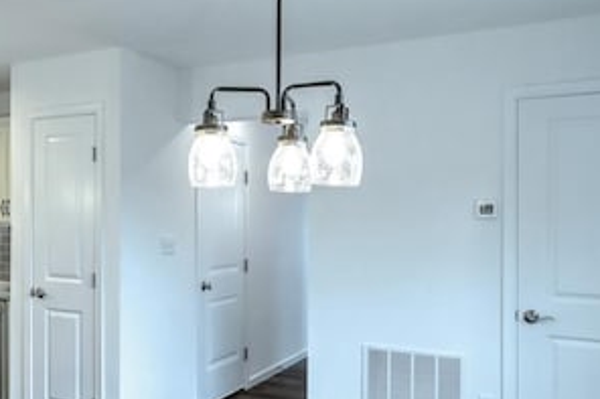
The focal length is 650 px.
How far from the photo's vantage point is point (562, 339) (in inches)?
140

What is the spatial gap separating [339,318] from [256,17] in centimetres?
179

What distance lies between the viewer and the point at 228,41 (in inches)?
147

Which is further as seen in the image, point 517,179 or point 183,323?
point 183,323

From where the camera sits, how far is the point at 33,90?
392 cm

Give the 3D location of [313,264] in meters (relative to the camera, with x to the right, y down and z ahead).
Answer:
(0.06, 0.39, 4.01)

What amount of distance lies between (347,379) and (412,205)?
3.55ft

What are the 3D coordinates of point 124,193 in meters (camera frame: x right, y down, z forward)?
(-1.05, -0.04, 3.77)

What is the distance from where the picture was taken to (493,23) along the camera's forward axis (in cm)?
359

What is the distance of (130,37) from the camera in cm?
352

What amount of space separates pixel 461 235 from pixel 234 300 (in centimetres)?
206

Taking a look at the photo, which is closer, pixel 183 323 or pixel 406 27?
pixel 406 27

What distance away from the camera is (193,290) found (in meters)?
4.49

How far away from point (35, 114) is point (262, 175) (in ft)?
7.26

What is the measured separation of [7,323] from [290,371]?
2802 millimetres

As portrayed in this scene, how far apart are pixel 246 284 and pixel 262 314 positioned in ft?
1.42

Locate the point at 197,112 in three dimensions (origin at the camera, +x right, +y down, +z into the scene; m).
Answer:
(-0.70, -0.58, 4.35)

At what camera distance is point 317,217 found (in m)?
3.99

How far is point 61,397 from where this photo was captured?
3830mm

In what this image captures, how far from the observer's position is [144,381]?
3906 millimetres
